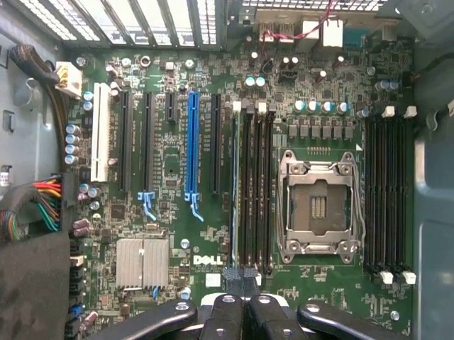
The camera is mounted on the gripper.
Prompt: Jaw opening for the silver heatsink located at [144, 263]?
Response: 4.5cm

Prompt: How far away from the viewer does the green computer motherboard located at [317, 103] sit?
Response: 26.3cm

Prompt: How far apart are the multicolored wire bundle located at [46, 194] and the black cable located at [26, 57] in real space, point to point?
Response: 10.2cm

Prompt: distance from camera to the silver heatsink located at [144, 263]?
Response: 24.6cm

